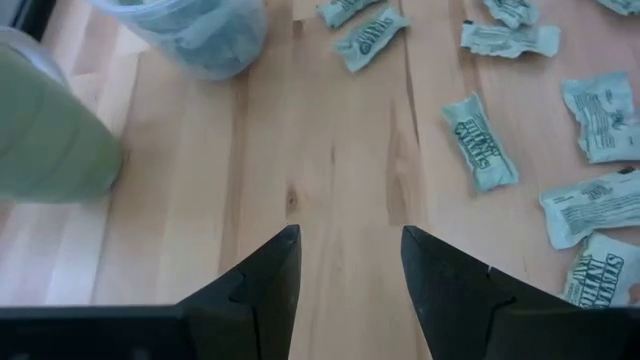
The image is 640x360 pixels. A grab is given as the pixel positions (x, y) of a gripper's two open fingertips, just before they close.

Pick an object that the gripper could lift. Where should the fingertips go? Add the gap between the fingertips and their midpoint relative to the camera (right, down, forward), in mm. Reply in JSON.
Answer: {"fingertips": [[443, 148], [507, 126]], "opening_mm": 40, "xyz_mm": [92, -28, 196]}

